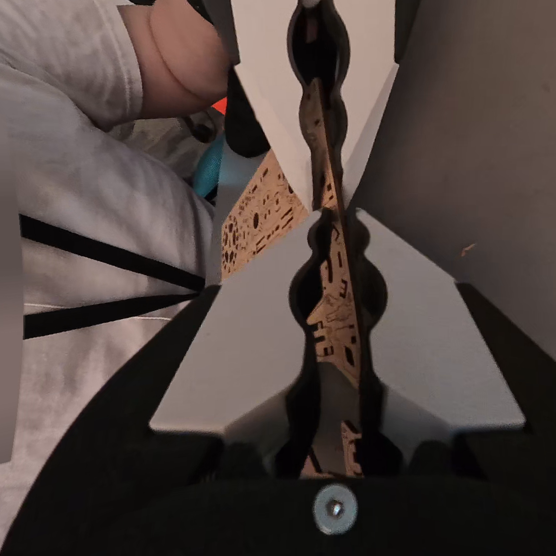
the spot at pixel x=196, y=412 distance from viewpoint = 2.8 inches
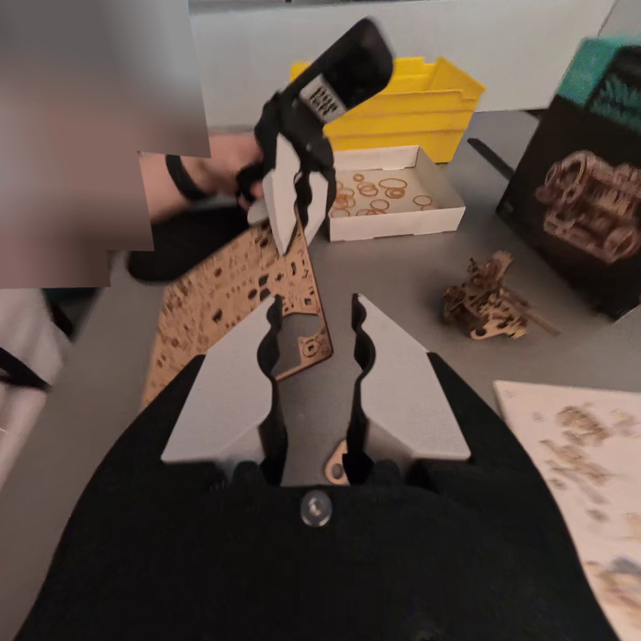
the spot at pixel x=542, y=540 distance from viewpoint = 1.9 inches
